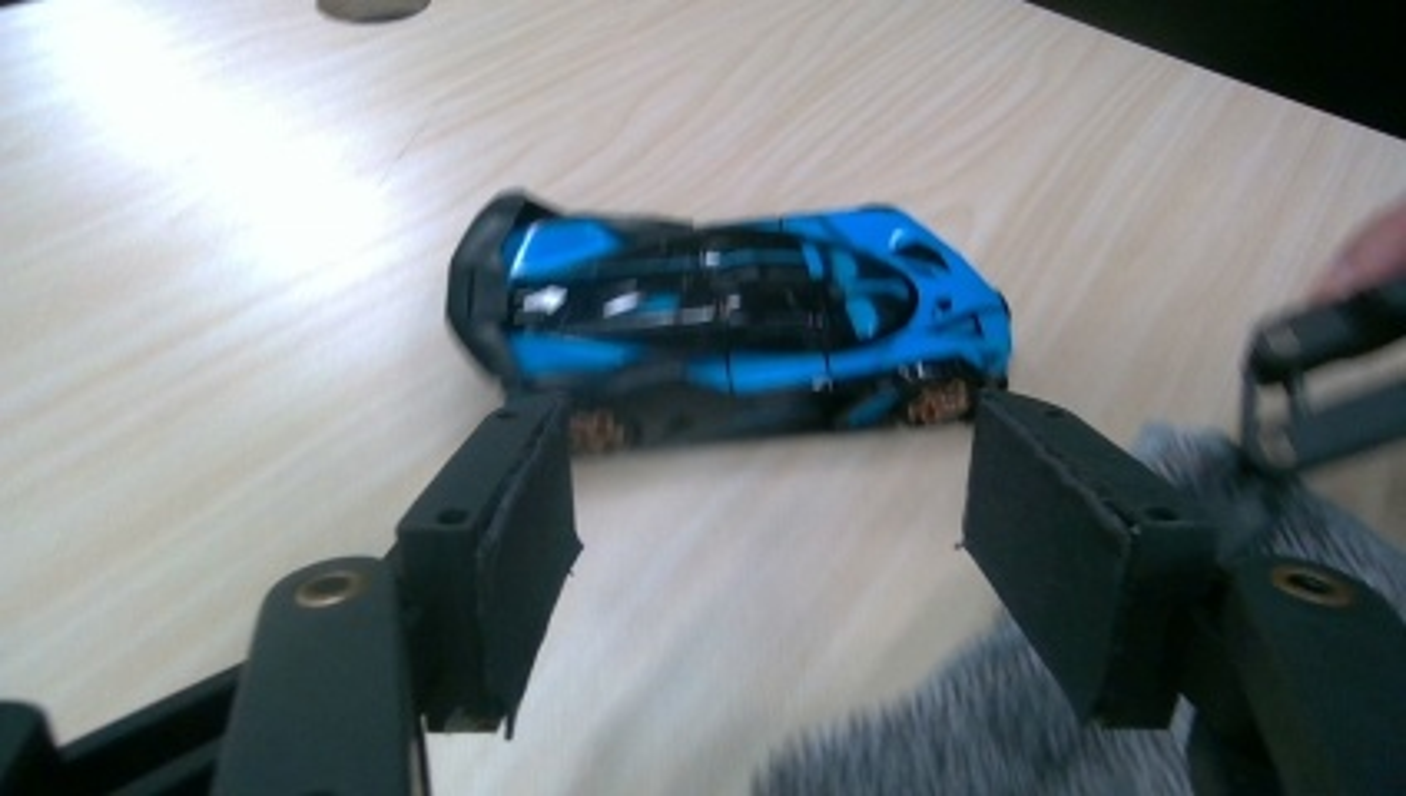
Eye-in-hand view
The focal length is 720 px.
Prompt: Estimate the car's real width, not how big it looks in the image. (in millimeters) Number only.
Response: 57

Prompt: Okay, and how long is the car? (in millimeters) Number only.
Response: 145

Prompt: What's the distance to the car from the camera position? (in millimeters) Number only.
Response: 178

